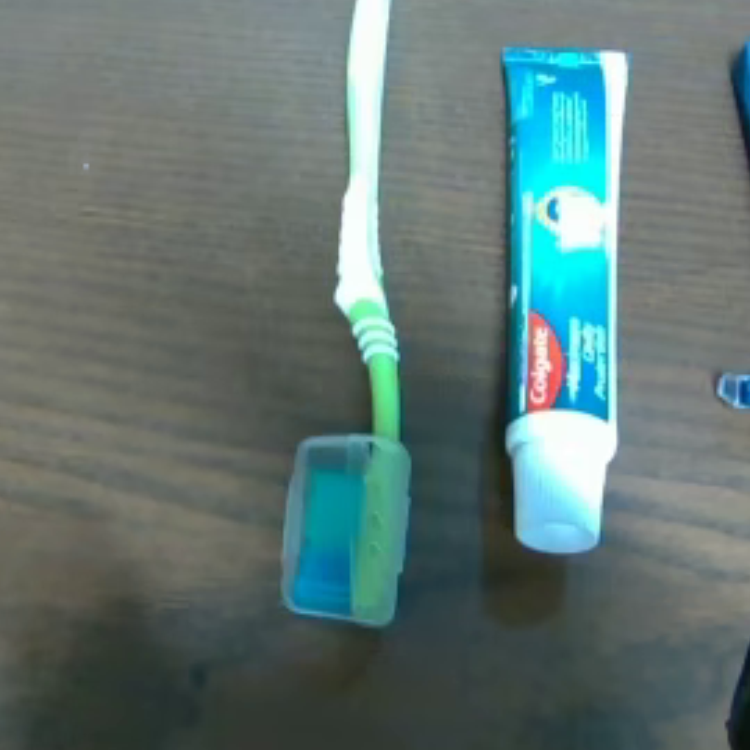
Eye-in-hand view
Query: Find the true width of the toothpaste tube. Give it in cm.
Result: 2.2 centimeters
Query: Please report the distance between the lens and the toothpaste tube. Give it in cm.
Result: 23.3 centimeters
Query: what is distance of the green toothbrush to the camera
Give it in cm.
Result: 18.2 centimeters
